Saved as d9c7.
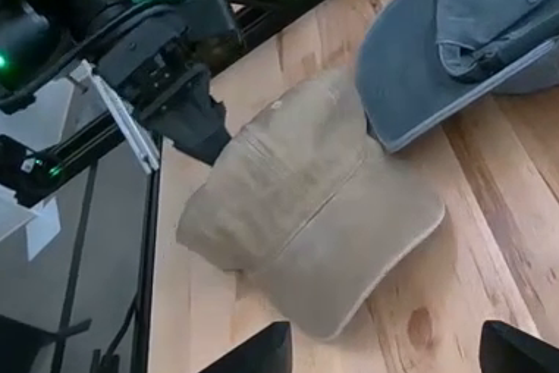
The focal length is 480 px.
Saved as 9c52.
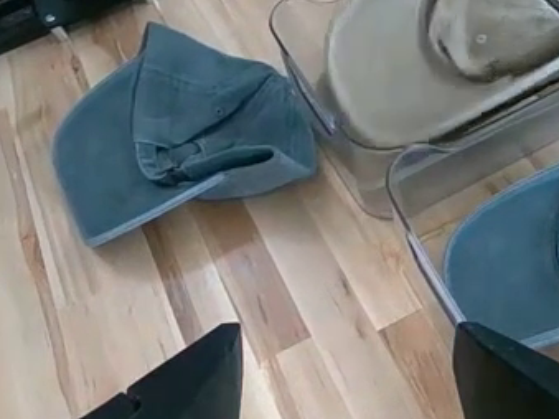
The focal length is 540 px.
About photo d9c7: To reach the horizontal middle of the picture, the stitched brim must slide left.
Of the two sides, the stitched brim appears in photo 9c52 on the left.
